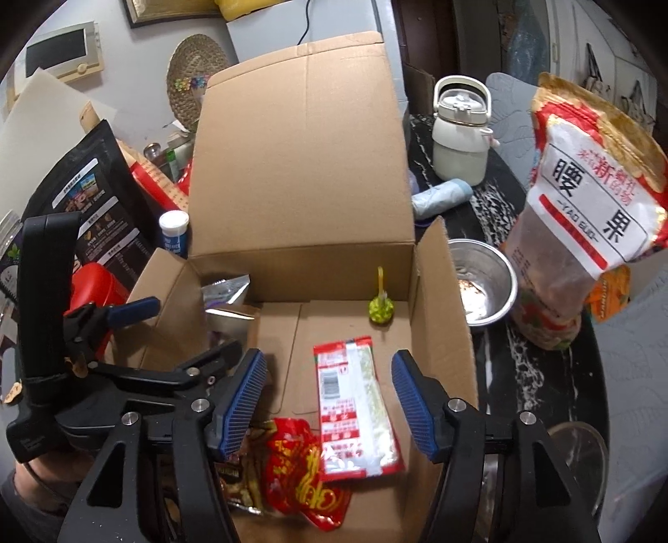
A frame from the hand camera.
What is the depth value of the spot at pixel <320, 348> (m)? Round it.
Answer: Estimated at 0.24 m.
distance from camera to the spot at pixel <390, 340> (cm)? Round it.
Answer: It's roughly 24 cm from the lens.
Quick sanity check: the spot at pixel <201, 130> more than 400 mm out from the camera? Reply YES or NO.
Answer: NO
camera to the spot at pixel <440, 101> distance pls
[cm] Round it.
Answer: That's 30 cm.
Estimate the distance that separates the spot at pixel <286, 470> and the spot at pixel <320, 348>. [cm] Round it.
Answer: About 12 cm, straight-line.
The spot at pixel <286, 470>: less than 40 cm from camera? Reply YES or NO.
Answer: YES
